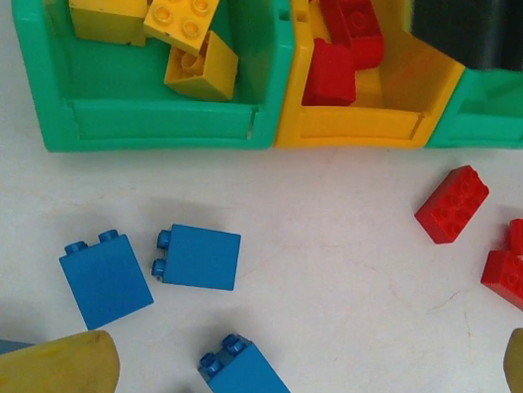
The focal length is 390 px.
(1) Which has more distance from the camera: the table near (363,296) or the blue bricks?
A) the table
B) the blue bricks
Solution: A
(2) Hey, how wide's one of the blue bricks?
A) 0.166 m
B) 0.079 m
C) 0.038 m
D) 0.345 m
Solution: C
